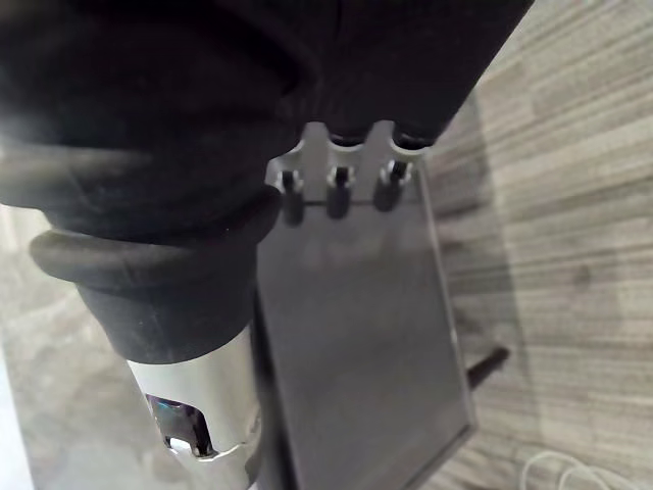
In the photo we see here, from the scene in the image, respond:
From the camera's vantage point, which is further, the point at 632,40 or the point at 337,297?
the point at 632,40

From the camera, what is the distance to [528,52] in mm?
524

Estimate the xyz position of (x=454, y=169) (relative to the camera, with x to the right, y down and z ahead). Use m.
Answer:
(0.290, -0.187, 0.659)

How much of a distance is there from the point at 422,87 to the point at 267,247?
231 millimetres

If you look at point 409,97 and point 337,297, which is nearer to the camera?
point 409,97

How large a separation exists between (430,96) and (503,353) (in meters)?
0.699

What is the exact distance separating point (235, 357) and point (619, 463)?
2.519 ft

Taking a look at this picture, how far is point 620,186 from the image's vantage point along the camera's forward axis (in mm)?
460

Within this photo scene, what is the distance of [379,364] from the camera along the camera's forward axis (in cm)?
35.8

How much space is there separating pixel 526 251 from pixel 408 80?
0.625 meters

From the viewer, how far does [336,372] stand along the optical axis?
321 millimetres

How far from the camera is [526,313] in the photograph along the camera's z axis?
59.2cm

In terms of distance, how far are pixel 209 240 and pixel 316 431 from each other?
300 mm

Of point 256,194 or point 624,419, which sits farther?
point 624,419

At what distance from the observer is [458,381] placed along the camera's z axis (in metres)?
0.452

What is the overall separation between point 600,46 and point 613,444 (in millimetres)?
655

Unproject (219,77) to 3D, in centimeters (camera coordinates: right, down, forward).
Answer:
(-1.5, -2.7, 4.6)

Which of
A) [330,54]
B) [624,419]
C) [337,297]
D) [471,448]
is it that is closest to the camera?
[330,54]

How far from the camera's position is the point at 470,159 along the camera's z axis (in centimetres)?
63.0

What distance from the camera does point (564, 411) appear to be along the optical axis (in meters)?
0.564

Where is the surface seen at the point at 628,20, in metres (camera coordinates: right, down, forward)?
(0.447, -0.343, 0.418)

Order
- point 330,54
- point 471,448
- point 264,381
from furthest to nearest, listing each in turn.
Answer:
point 471,448 → point 264,381 → point 330,54

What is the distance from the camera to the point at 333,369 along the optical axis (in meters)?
0.319
